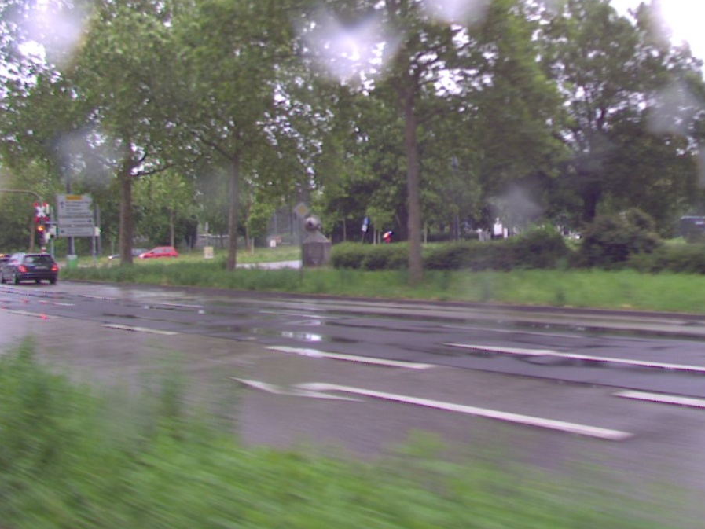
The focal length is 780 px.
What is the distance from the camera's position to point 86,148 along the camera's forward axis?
4589 centimetres

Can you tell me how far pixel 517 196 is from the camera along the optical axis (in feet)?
98.4

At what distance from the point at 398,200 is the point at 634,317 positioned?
3954 cm

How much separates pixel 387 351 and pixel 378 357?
49 cm

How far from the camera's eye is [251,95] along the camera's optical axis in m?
23.4

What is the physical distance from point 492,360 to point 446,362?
0.58 m

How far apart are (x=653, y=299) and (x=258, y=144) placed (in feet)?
65.4

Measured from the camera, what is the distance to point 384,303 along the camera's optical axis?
21.2 metres

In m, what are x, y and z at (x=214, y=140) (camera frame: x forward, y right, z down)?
(40.46, -6.64, -5.98)

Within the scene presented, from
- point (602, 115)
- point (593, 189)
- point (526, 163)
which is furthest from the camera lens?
point (602, 115)

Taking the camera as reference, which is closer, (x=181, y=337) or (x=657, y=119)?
(x=181, y=337)

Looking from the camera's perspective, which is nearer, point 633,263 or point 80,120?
point 633,263

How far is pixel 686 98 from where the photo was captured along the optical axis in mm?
27287

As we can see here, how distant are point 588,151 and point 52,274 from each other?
84.2 ft

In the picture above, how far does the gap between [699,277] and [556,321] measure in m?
5.62

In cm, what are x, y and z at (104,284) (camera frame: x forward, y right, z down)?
(3869, -1116, 85)

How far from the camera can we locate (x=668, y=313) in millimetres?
14625

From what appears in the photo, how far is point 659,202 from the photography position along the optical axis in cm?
3318

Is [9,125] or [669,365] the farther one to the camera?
[9,125]

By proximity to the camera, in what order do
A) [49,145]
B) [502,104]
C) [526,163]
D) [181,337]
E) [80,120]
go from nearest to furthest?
1. [181,337]
2. [502,104]
3. [526,163]
4. [80,120]
5. [49,145]

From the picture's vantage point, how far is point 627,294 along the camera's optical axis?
16.5 m

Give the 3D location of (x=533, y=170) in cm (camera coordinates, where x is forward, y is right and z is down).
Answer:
(2459, 580, -293)

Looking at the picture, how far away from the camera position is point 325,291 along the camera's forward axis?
24.5 m
